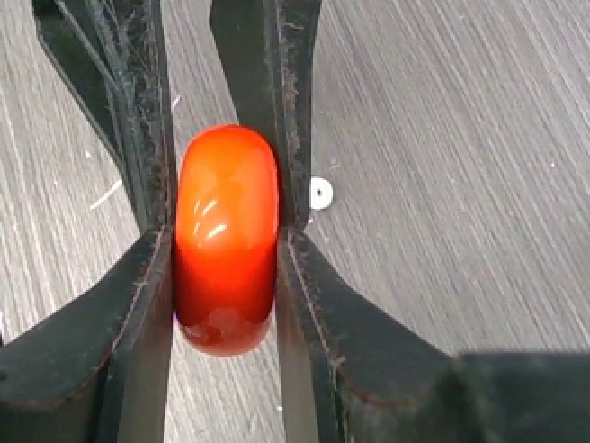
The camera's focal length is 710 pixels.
Need depth of point <569, 274> from the camera.
Roughly 370 mm.
distance camera point <205, 247>
Looks like 131 mm.
Taking depth into account, what's the distance between point <545, 99> and point <205, 247>?
Just about 307 mm.
How far does the camera sit from point <430, 78>?
Close to 392 mm.
Next, the distance between point <430, 78> and point <22, 307>.
Around 252 mm.
